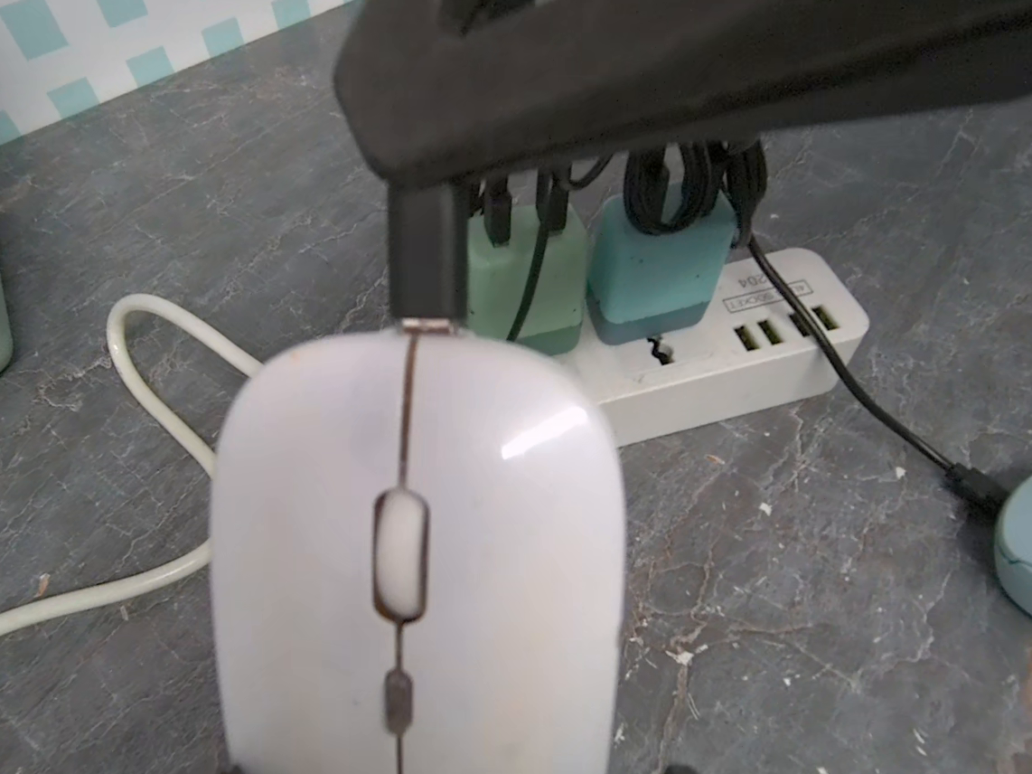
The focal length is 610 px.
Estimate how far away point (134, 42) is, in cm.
45.1
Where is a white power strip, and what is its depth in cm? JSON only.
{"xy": [741, 365], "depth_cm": 22.0}
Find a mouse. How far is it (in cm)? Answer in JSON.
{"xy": [416, 504], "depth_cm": 7.4}
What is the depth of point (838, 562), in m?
0.21
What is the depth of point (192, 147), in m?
0.38
